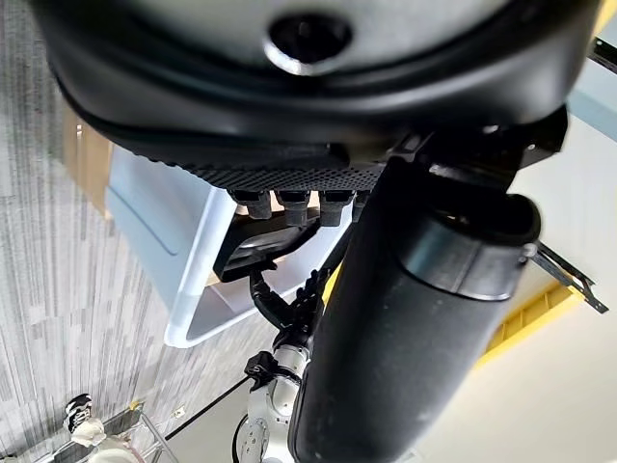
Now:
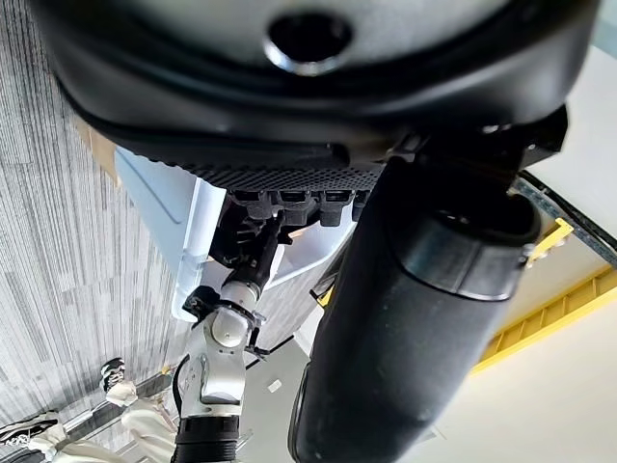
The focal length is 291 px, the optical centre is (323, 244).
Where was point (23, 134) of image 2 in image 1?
[9, 168]
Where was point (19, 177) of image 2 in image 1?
[1, 209]
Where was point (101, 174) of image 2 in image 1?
[83, 205]
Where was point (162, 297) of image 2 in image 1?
[134, 327]
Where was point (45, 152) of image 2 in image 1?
[29, 186]
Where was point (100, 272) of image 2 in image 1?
[73, 303]
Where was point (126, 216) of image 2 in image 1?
[105, 246]
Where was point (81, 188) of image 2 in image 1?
[61, 219]
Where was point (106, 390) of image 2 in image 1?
[71, 429]
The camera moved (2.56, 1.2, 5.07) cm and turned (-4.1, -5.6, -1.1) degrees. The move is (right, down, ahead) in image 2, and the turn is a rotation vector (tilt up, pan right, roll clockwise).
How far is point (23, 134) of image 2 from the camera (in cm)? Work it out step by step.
In image 1: (9, 168)
Lens distortion: too large to triangulate
Depth: about 54.5 cm
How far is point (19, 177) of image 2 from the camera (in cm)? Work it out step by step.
In image 1: (1, 209)
Lens distortion: too large to triangulate
Depth: about 59.1 cm
